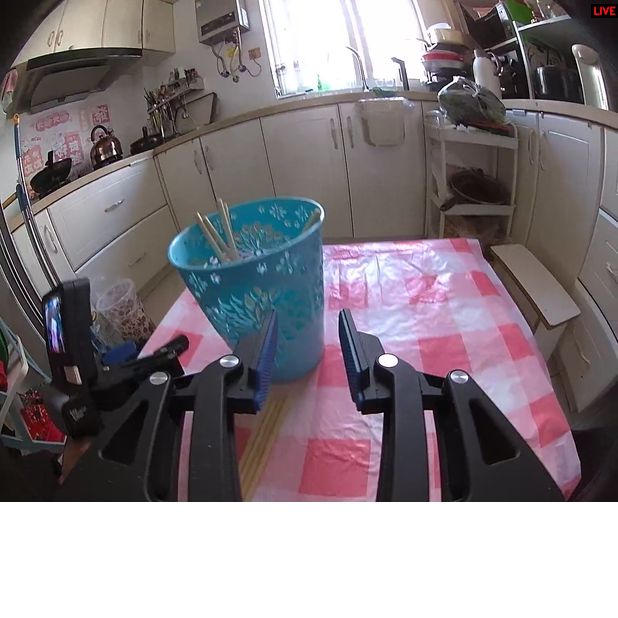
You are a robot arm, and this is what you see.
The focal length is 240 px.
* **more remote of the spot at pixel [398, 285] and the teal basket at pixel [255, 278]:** spot at pixel [398, 285]
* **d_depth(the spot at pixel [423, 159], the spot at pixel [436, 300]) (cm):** 62.3
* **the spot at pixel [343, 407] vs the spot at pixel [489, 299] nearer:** spot at pixel [343, 407]
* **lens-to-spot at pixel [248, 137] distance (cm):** 102.0
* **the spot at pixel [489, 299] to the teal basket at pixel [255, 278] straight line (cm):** 31.0
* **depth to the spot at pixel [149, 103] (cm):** 127.9
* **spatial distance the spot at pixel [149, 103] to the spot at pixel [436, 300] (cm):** 220.5
